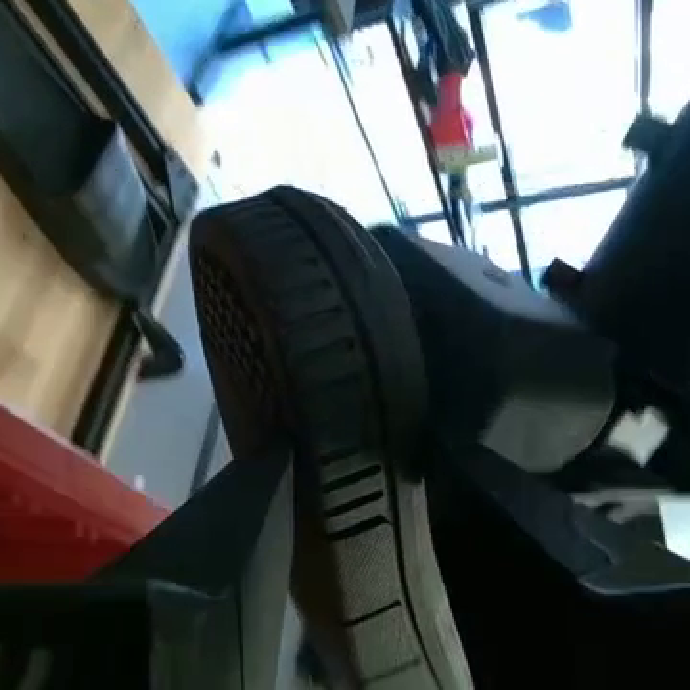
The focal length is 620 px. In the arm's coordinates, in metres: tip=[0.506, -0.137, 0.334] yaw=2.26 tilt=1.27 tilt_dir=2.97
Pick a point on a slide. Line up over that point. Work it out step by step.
Slide: pixel (345, 508)
Going straight down, the gripper lands at: (368, 452)
Gap right in the image ≈ -0.005 m
Gap up in the image ≈ -0.010 m
Image right, in the arm's axes = (cos(yaw), sin(yaw)) = (cos(2.26), sin(2.26)) = (-0.636, 0.772)
Image up, in the arm's axes = (-sin(yaw), cos(yaw)) = (-0.772, -0.636)
Move = gap right × image right + gap up × image up = -0.005 × (-0.636, 0.772) + (-0.010) × (-0.772, -0.636) = (0.011, 0.003) m
New position = tip + move = (0.506, -0.137) + (0.011, 0.003) = (0.517, -0.134) m
Length of the move = √(0.011² + 0.003²) = 0.011 m
Already lined up (within 0.02 m)? 0.011 < 0.02, so yes
